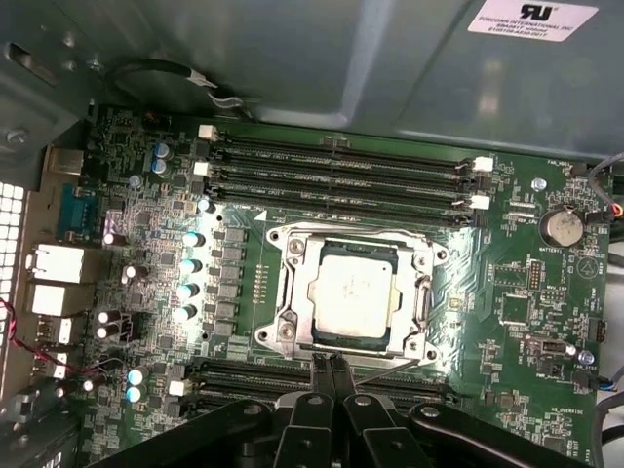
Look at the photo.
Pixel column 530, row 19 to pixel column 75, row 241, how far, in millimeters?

231

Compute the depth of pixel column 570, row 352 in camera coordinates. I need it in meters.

0.207

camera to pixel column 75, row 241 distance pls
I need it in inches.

8.5

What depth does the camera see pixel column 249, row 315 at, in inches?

8.6

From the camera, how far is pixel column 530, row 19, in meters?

0.112

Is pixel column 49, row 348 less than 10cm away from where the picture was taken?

No

